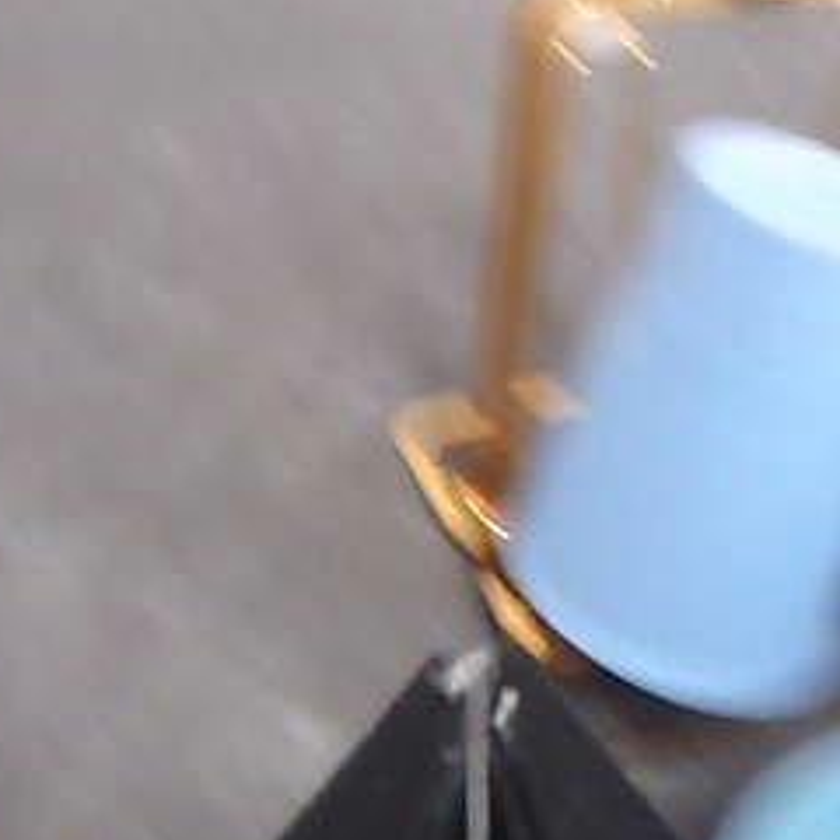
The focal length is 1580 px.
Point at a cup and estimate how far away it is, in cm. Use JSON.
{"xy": [687, 516], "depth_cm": 34.5}
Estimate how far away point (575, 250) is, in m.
0.573
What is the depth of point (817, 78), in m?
0.688
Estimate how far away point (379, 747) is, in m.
0.105
